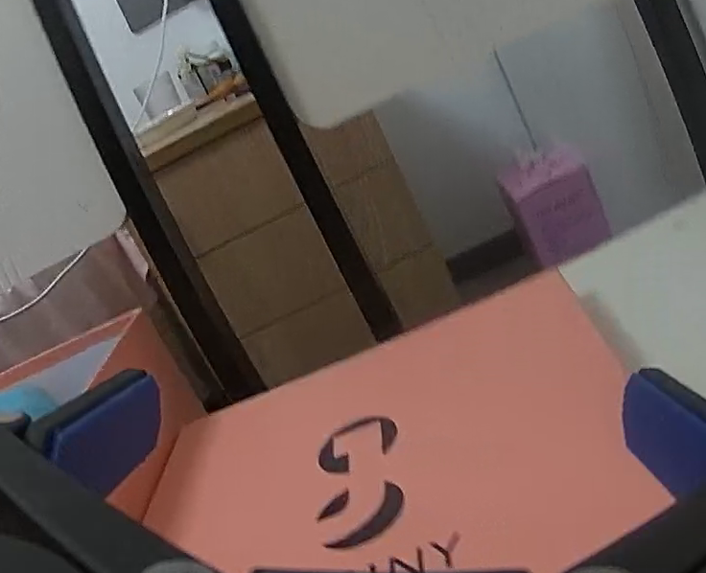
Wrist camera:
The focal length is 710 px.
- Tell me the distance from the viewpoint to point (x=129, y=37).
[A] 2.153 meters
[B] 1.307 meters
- B
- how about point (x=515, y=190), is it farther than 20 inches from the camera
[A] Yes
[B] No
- A
